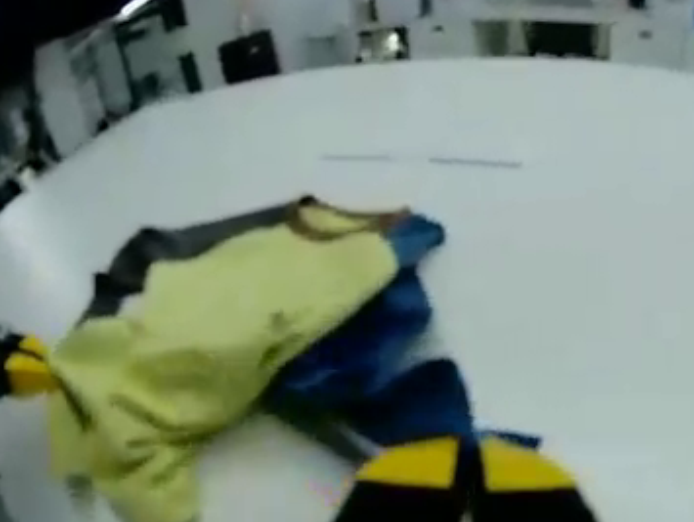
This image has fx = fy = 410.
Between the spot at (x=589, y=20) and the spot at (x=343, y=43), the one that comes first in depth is the spot at (x=589, y=20).
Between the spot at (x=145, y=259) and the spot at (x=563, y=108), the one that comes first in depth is the spot at (x=145, y=259).
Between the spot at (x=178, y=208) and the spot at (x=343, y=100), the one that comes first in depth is the spot at (x=178, y=208).
